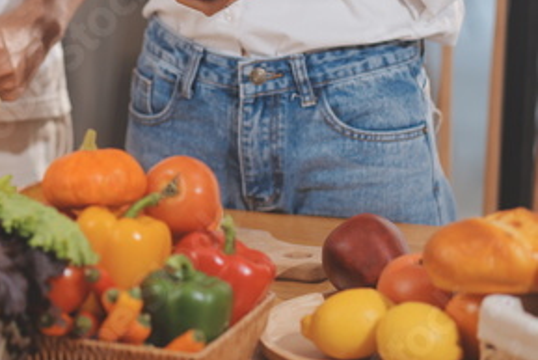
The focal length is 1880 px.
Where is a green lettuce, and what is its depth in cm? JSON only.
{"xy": [0, 211], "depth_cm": 138.4}
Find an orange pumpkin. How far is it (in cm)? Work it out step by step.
Position in the image: (94, 178)
Edge pixels: (41, 181), (146, 174)
Span in pixels = sqrt((146 - 41)^2 + (181 - 174)^2) = 105 px
Real span: about 8.2 cm
Depth = focal length * real span / span in pixels = 1880 * 8.2 / 105 = 146.8 cm
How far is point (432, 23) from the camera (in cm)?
192.2
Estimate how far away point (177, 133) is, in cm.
198.2
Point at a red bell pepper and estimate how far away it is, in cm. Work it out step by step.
Position in the image: (229, 263)
Edge pixels: (192, 232), (263, 295)
Span in pixels = sqrt((263 - 192)^2 + (295 - 232)^2) = 95 px
Real span: about 7.5 cm
Depth = focal length * real span / span in pixels = 1880 * 7.5 / 95 = 148.4 cm
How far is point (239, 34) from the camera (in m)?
1.922
